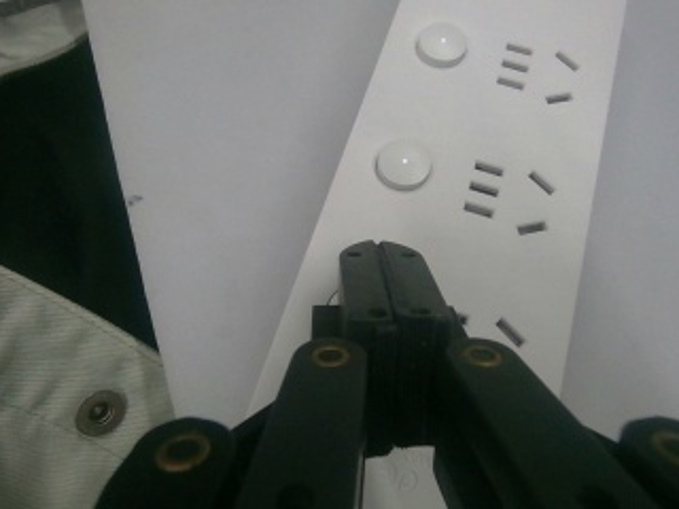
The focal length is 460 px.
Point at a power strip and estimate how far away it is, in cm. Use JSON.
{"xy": [465, 174], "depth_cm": 12.3}
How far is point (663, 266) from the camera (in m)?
0.149
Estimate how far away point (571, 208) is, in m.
0.120
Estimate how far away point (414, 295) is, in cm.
7.8
